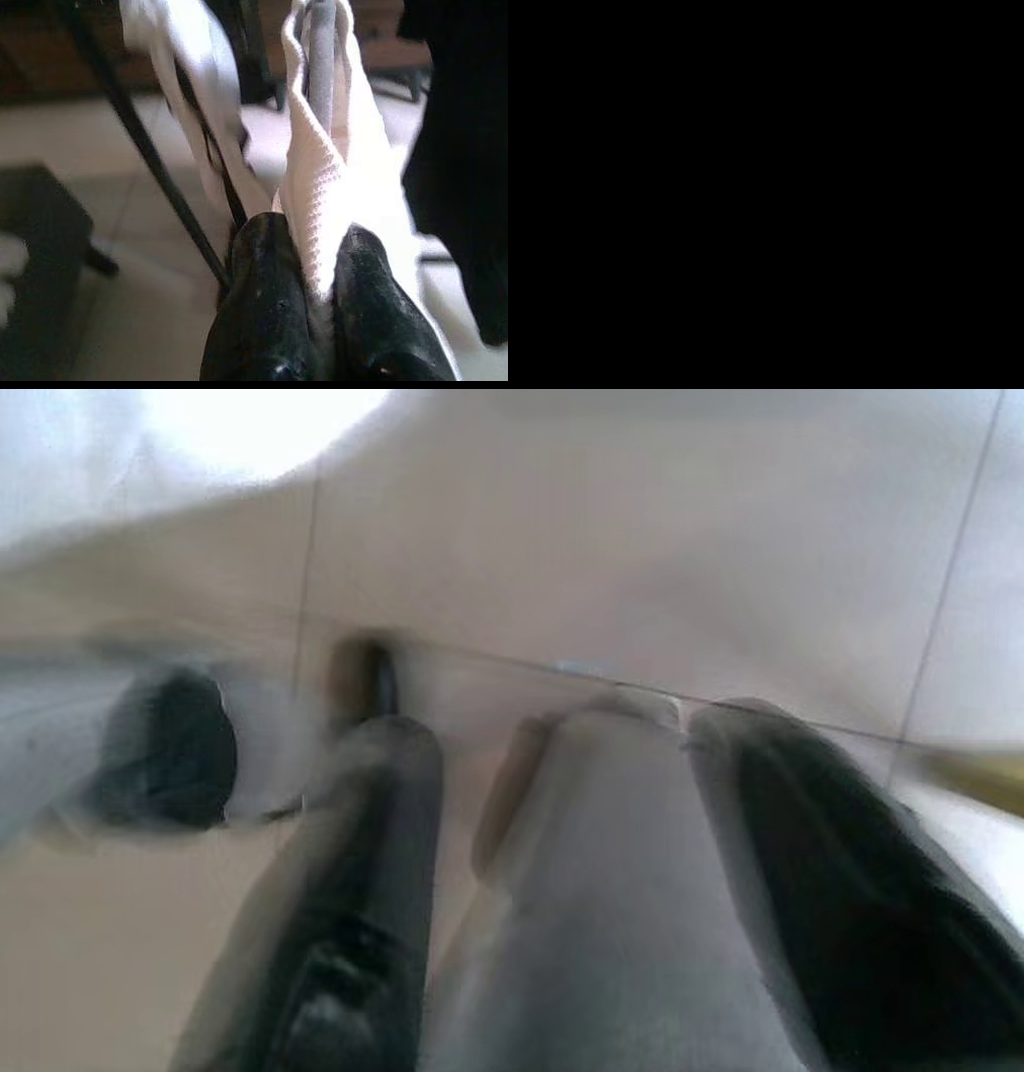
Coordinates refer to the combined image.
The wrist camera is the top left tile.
The z-distance from the camera to the white garment at pixel 331,174 is 2.9 inches.
Of the surface at 122,227 and the surface at 345,5, the more remote from the camera is the surface at 122,227.
Measured point to point, the surface at 402,309 and the white garment at pixel 331,174 are 1.0 inches apart.
Comparing how far the surface at 322,22 and the surface at 239,256 are from the camera, the nearer is the surface at 239,256.
